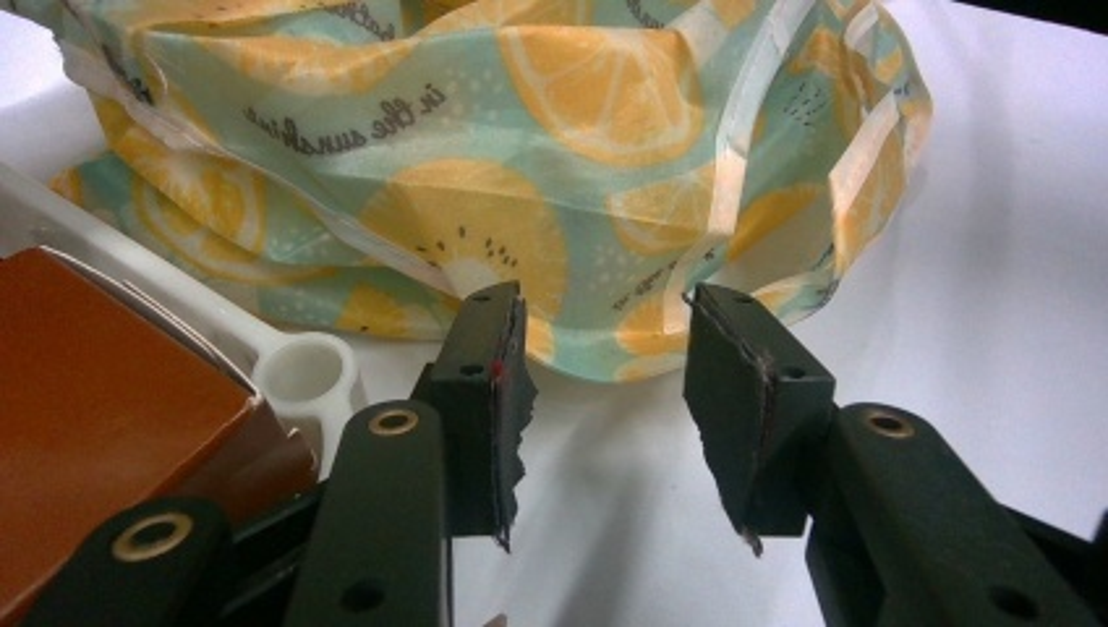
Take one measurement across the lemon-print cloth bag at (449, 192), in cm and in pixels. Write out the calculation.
Actual span ≈ 17.8 cm
Opposite edges: (61, 192), (900, 192)
Span in pixels = 900 - 61 = 839 px
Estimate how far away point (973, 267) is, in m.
0.18
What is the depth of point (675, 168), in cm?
11.1
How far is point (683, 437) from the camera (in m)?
0.13
